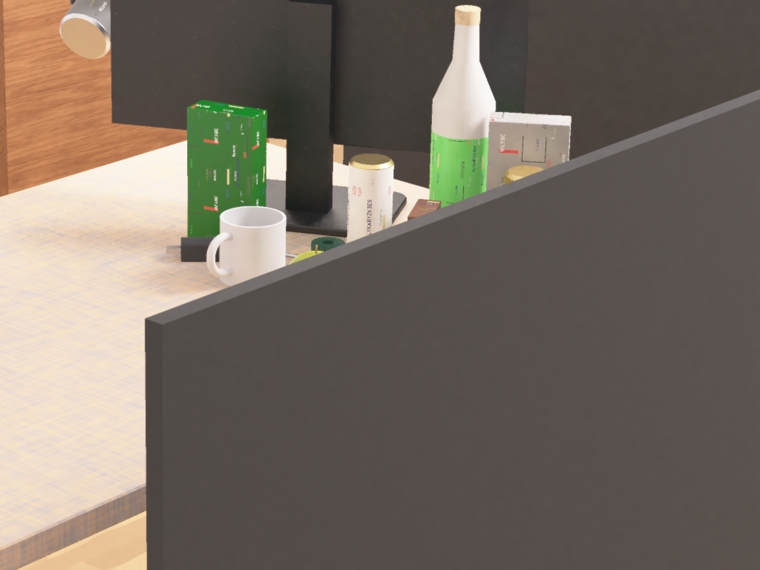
> How far apart, point to point, are the bottle at (x=461, y=118) and the box at (x=223, y=163) in m? No need to be exact. Answer in a sentence.
My estimate is 0.3 meters.
> Is the spot at pixel (x=395, y=230) further back in the scene than the can at (x=369, y=194)? (yes/no)
No.
> Tell me how far into the scene the bottle at (x=461, y=118) sits, measured from the camera. I need it in m. No need to be exact. Tell me briefly.
Maybe 2.9 meters.
> Work out how far the box at (x=223, y=163) is from the camera's viewpoint. I need it in m. No need to be exact. Answer in a sentence.
That's 2.9 meters.
